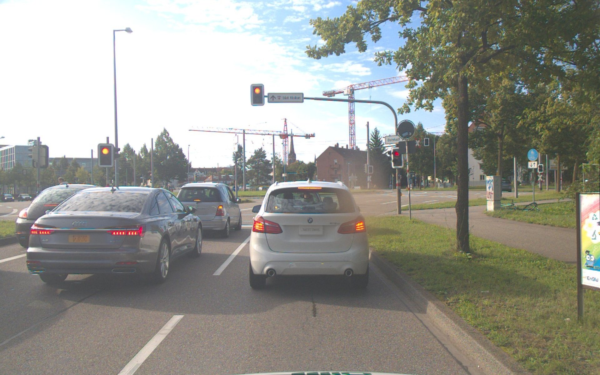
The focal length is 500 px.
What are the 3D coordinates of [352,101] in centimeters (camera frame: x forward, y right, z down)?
(2492, 238, -393)

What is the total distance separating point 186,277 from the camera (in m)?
8.48

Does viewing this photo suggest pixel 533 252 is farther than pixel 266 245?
Yes

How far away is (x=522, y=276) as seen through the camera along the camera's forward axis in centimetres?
733

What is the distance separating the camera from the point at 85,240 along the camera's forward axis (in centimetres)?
696

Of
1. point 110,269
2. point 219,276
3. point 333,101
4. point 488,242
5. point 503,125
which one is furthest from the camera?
point 503,125

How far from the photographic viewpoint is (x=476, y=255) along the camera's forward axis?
9.12 m

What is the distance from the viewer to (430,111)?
37.7 feet

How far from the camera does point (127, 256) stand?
7014 mm

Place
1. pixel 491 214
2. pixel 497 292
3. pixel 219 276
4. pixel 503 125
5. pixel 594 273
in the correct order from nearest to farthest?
pixel 594 273
pixel 497 292
pixel 219 276
pixel 491 214
pixel 503 125

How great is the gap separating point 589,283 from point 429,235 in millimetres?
8094

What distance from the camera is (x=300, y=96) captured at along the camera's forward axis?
24658mm

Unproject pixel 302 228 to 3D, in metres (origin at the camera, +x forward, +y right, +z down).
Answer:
(6.98, -0.04, 0.58)

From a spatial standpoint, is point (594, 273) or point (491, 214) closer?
point (594, 273)

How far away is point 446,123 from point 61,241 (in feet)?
98.9

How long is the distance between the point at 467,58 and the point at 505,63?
187cm

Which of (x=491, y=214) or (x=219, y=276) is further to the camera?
(x=491, y=214)

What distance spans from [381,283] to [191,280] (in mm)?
3066

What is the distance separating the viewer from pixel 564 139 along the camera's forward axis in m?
39.3

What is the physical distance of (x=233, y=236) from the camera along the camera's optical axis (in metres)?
14.8

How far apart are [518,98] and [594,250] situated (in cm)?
2925

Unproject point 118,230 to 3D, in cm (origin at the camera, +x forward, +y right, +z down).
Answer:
(700, -258, 61)

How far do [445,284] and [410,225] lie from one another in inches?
367
